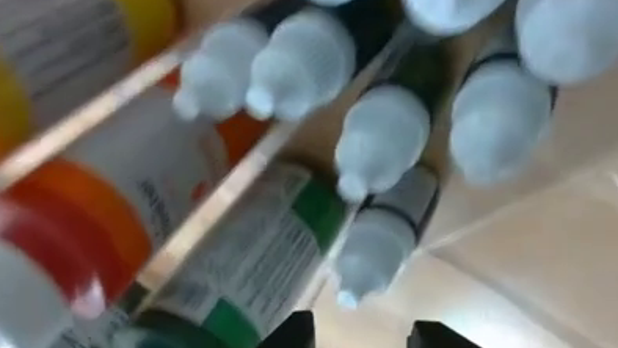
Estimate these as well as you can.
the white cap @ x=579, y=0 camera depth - 78 millimetres
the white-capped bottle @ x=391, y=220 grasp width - 16 millimetres
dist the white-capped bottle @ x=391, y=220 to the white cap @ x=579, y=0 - 65 millimetres
